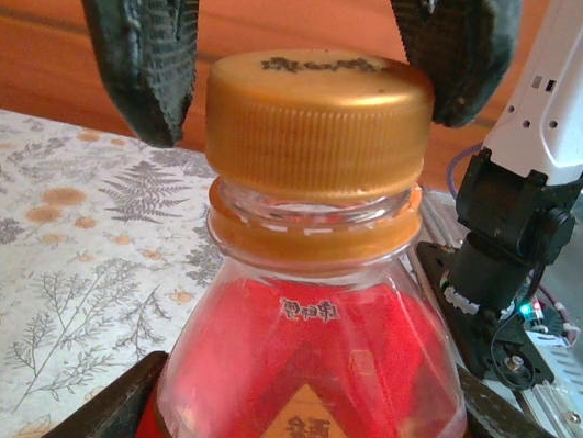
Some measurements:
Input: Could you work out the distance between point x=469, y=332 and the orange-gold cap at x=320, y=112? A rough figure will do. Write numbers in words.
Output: three hundred seventy-nine millimetres
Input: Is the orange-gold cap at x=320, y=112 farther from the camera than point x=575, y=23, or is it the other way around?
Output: point x=575, y=23
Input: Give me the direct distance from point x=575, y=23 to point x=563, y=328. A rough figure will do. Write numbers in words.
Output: two hundred eighty-nine millimetres
